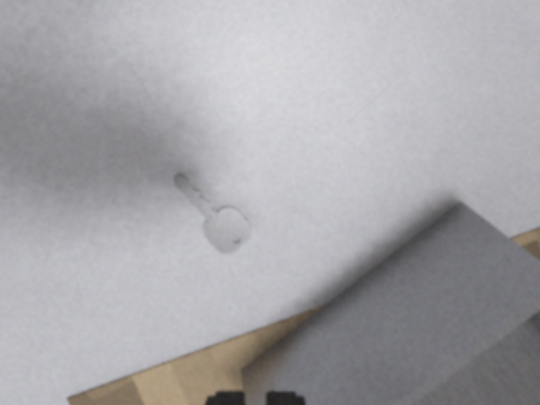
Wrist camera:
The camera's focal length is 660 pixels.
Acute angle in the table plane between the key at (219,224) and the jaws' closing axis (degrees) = 50
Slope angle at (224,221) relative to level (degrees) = 1
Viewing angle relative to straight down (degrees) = 18
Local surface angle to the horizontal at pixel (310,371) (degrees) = 90
